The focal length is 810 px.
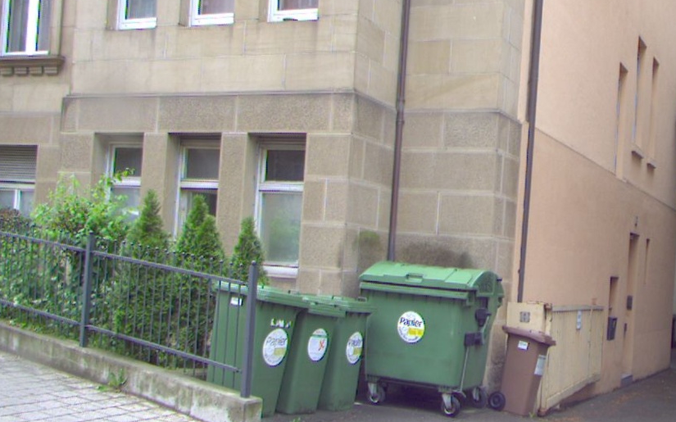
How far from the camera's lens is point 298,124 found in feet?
29.6

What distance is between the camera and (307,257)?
347 inches

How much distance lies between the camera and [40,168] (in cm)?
1242

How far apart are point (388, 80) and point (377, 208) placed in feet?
4.65

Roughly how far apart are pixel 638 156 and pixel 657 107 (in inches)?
80.2

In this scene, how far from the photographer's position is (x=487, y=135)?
8892mm

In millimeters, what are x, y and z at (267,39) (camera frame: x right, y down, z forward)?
(-725, -1800, 9400)

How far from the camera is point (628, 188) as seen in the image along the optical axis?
14.1m

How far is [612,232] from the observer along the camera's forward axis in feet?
43.4

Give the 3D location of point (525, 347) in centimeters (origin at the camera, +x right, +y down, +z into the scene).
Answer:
(203, 142, 858)

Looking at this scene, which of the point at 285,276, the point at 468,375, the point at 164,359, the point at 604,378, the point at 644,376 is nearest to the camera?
the point at 164,359

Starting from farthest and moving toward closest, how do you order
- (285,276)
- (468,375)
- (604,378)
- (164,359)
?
(604,378) → (285,276) → (468,375) → (164,359)

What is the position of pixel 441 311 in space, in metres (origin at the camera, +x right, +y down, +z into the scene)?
(1.02, 0.96, 7.92)

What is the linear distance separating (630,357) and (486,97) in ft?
27.2

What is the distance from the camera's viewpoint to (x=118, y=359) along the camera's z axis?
24.1 ft

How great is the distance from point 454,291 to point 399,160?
6.28 feet

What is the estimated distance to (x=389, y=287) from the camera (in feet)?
26.9

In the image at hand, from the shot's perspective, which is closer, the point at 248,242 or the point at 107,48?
the point at 248,242

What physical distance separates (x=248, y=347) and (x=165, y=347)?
1.12 meters

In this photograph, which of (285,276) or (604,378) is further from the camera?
(604,378)

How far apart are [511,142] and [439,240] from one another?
1378 millimetres

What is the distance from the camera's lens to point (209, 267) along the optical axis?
742 centimetres

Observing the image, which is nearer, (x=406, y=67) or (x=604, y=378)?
(x=406, y=67)
